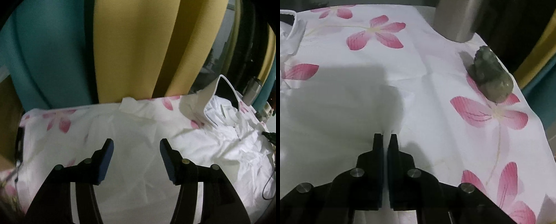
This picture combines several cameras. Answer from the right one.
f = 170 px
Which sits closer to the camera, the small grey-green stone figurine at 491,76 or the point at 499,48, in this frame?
the small grey-green stone figurine at 491,76
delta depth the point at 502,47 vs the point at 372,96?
approximately 47.7 cm
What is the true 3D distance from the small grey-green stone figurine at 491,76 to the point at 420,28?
approximately 14.0 cm
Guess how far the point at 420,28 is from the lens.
approximately 24.9 cm
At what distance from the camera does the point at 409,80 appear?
approximately 17.9 cm
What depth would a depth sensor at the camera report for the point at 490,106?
approximately 18.4 cm
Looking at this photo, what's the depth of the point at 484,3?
approximately 20.0 cm
